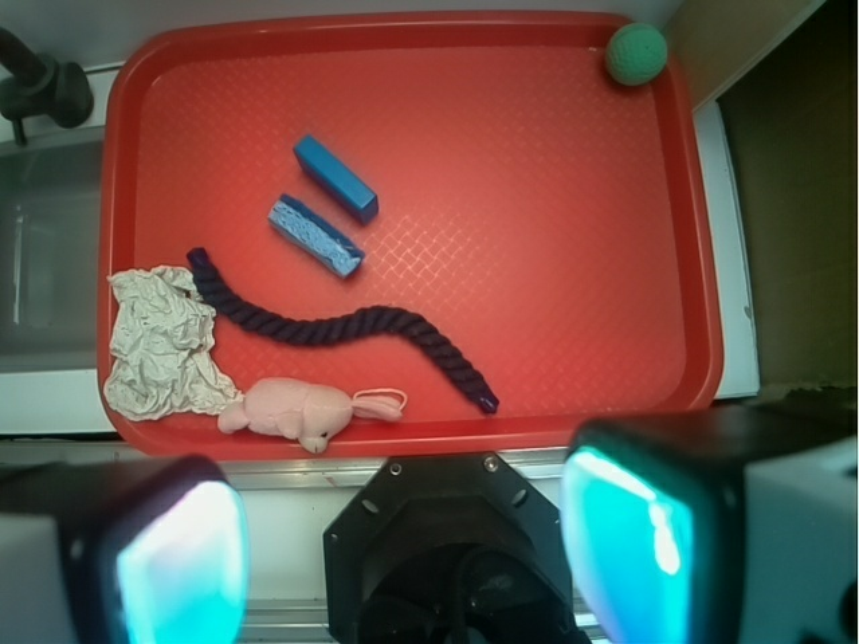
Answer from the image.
Q1. how far away is the blue block seen at (334, 176) from the camera in this shot
Report lengths in inches. Return JSON.
A1. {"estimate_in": 11.1}

Q2. Tell me if the sponge seen at (316, 235) is wider than 0.45 inches. Return JSON.
A2. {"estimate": true}

Q3. What's the overall length of the sponge seen at (316, 235)? Report lengths in inches. Return JSON.
A3. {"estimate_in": 2.7}

